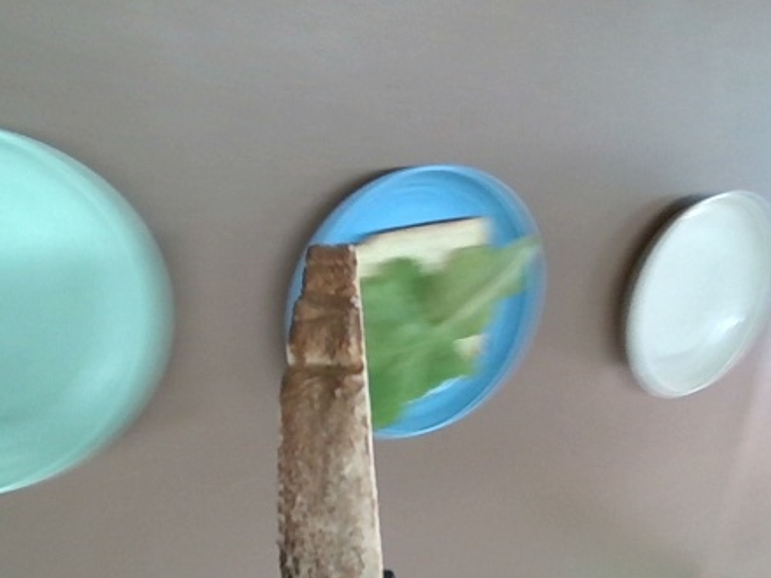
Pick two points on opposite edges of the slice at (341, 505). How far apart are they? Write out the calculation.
True span ≈ 1.9 cm
Opposite edges: (279, 510), (379, 503)
Span in pixels = √((379 - 279)² + (510 - 503)²) = 100 px
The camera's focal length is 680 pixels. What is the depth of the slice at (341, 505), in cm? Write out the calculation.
Depth = focal length · true span / span in pixels = 680 · 1.9 / 100 = 12.9 cm
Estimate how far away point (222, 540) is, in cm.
49.3
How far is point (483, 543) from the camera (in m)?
0.638
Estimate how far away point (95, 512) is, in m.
0.436
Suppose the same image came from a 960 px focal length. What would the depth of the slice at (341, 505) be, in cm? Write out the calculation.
Depth = focal length · true span / span in pixels = 960 · 1.9 / 100 = 18.2 cm
